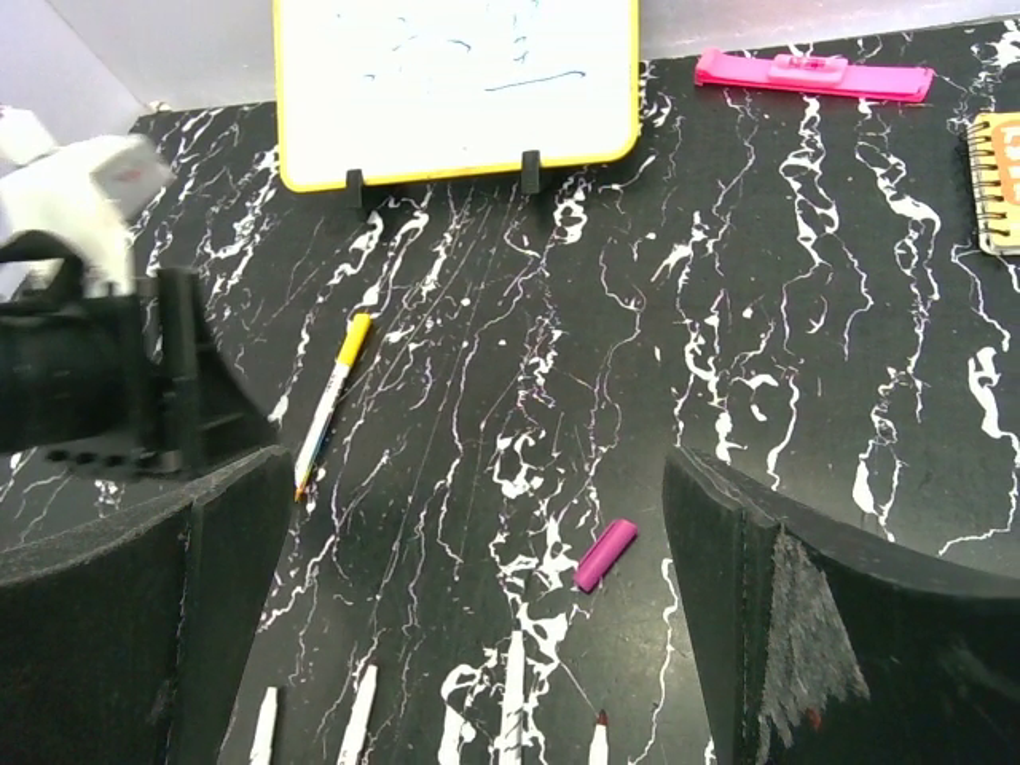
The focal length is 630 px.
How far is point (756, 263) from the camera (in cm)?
39.3
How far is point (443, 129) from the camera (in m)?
0.476
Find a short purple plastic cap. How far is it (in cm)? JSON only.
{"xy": [606, 553], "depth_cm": 32.1}
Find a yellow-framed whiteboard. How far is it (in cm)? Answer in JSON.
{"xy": [453, 80], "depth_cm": 47.2}
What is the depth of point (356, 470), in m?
0.401
